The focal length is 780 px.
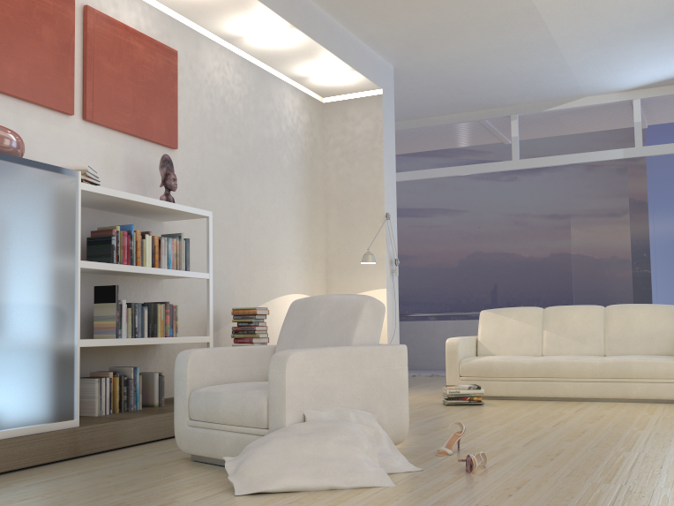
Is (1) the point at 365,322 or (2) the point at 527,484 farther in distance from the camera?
(1) the point at 365,322

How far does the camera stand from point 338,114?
28.4 feet

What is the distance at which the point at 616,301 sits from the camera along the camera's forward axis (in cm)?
969

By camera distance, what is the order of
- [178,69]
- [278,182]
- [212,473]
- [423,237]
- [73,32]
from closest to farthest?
[212,473] → [73,32] → [178,69] → [278,182] → [423,237]

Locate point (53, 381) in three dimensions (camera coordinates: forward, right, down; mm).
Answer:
(4087, -1478, 672)

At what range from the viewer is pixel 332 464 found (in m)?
3.27

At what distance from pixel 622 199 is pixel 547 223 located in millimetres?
6197

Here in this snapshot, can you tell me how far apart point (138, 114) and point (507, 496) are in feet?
13.2

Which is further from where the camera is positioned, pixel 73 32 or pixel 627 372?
pixel 627 372

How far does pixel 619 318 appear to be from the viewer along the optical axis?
7267mm

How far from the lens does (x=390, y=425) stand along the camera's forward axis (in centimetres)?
396

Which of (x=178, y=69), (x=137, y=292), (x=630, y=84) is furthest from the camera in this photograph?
(x=630, y=84)

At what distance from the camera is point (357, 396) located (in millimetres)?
3803

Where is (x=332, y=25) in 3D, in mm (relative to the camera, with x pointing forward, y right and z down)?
(7390, -44, -2131)

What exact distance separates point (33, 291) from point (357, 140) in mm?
5059

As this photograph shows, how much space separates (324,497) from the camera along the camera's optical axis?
3078mm

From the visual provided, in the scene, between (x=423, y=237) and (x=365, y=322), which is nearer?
(x=365, y=322)

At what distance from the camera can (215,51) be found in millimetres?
6875

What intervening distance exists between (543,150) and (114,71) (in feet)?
40.9

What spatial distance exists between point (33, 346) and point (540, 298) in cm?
1302

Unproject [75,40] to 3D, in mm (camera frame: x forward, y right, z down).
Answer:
(5347, -1763, -1432)

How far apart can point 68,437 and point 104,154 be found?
2195mm

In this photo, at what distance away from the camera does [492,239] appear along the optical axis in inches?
613
